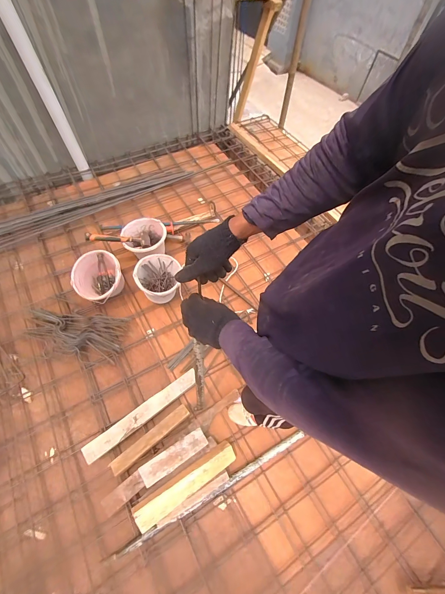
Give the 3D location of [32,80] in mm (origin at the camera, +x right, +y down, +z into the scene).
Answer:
(-1226, -1394, 1713)

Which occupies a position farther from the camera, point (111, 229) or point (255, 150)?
point (255, 150)

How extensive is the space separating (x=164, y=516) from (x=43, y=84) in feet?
8.313

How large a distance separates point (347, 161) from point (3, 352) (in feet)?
5.293

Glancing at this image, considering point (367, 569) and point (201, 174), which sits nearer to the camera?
point (367, 569)

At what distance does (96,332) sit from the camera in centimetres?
128.6

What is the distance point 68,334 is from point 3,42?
5.757 ft

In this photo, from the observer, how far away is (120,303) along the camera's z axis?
1426 mm

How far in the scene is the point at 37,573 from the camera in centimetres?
89.7

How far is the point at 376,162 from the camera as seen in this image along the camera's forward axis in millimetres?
337

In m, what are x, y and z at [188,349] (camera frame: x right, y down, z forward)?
(-0.172, 0.261, 1.279)

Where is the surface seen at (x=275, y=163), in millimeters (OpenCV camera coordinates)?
(438, -1105, 2156)

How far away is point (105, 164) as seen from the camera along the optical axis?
2071 millimetres

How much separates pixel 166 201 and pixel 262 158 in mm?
913

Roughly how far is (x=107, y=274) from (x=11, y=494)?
101.6 centimetres

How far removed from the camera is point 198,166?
6.855 ft

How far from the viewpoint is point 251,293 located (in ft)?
4.819

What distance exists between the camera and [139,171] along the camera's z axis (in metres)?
2.043

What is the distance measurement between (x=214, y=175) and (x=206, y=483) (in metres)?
1.992

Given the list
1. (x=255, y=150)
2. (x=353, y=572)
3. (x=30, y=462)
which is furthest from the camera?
(x=255, y=150)

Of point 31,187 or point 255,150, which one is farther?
point 255,150

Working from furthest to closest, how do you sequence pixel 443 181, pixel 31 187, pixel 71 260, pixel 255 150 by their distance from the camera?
pixel 255 150 → pixel 31 187 → pixel 71 260 → pixel 443 181

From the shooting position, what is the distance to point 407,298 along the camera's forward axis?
187 millimetres
